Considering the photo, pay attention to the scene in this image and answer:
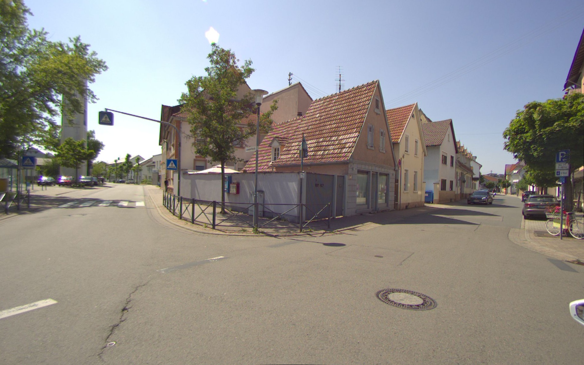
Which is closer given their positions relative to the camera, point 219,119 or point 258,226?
point 258,226

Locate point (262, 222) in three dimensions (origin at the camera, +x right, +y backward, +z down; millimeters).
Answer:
(-1110, -10412, 1260)

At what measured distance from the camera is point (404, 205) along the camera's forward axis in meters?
22.6

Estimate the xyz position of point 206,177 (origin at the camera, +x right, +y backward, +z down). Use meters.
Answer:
(-5.45, -18.71, -0.42)

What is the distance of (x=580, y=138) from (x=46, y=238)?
16.2m

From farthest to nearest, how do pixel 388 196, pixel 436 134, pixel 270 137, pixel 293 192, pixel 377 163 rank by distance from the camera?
pixel 436 134 → pixel 270 137 → pixel 388 196 → pixel 377 163 → pixel 293 192

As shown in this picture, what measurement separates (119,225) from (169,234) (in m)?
2.58

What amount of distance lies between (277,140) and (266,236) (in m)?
12.8

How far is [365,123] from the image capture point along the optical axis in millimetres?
16927

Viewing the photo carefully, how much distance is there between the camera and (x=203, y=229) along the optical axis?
32.3 ft

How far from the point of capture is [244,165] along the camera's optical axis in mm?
24875

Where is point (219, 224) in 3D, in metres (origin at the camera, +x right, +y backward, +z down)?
(-2.67, -10.73, 1.37)

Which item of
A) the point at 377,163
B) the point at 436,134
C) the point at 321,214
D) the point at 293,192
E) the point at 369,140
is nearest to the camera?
the point at 293,192

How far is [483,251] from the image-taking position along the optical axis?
762 centimetres

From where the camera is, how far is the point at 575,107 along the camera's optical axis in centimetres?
1028

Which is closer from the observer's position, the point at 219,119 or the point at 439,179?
the point at 219,119

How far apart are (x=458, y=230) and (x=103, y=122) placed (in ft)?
71.2

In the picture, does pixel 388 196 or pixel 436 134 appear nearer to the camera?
pixel 388 196

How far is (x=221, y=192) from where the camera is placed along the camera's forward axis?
48.8ft

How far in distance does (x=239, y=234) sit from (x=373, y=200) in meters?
11.2

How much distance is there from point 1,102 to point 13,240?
20991mm

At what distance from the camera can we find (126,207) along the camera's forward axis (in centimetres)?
1619

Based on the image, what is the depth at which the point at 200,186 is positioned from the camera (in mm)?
19481
